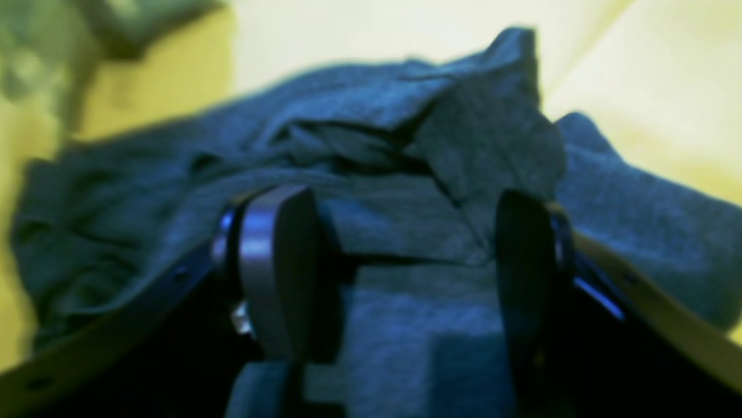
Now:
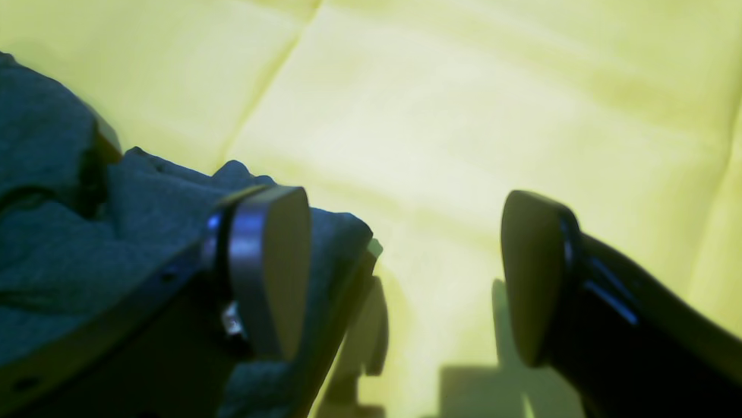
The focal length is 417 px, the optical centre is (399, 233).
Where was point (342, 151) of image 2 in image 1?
[682, 134]
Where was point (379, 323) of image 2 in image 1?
hidden
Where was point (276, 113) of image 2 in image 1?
[601, 70]
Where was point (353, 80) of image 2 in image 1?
[711, 43]
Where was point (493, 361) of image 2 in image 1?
out of view
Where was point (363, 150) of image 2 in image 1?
[711, 138]
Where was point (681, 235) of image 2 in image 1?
out of view
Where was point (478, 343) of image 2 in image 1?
out of view
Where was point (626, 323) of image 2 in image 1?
on the gripper
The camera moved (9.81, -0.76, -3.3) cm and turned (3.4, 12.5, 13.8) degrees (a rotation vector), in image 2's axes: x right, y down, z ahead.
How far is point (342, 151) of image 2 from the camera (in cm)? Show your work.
In image 1: (682, 134)
Lens distortion: small
Corrected for the turn = (682, 134) rotated by (-3.4, -12.5, -13.8) degrees = (538, 122)
Disparity in x = 538 − 342 = 196 px
Pixels from centre = 538 − 399 = 139 px
Depth = (focal length × move right − pixels from centre × move ahead) / disparity = (417 × 9.81 − 139 × (-3.3)) / 196 = (4090.77 − (-458.7)) / 196 = 4549.47 / 196 = 23.2 cm
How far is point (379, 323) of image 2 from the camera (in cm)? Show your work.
In image 1: hidden, so can't triangulate
Depth ≈ 21.0 cm
